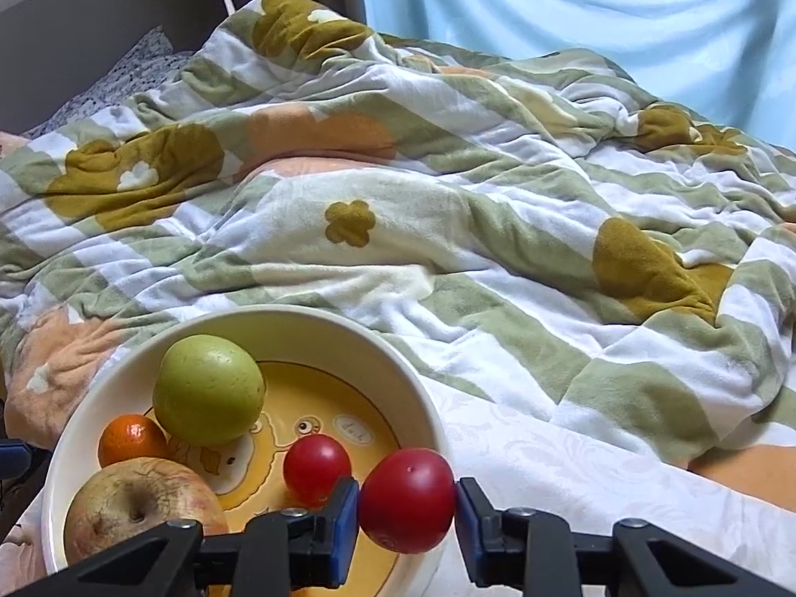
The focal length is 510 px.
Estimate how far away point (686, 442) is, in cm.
39.0
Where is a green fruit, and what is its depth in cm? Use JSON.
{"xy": [211, 387], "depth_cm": 21.7}
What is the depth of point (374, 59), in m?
0.723
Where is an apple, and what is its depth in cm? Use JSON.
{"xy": [127, 498], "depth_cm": 16.8}
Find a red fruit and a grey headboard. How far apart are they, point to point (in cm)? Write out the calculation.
Red fruit: pixel (405, 498), depth ≈ 12.8 cm
Grey headboard: pixel (31, 76), depth ≈ 75.0 cm
Offset in the image plane ≈ 103.8 cm
Depth offset = 75.0 - 12.8 = 62.2 cm
Distance = sqrt(offset in the image plane^2 + depth offset^2) = sqrt(103.8^2 + 62.2^2) = 121.0 cm
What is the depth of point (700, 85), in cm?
96.1
